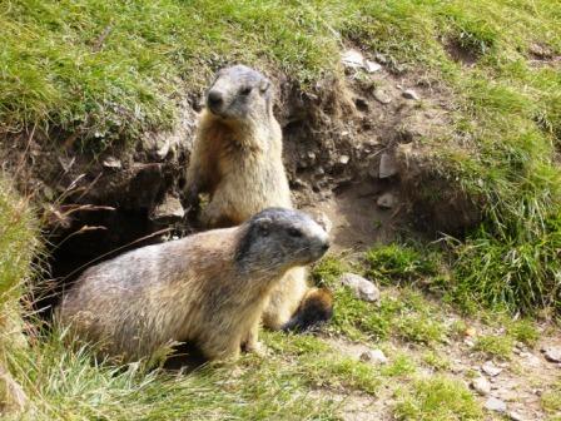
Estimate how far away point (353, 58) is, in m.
3.664
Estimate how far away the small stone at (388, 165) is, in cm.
340.0
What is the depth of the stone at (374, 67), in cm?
372.0
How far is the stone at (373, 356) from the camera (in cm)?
280.0
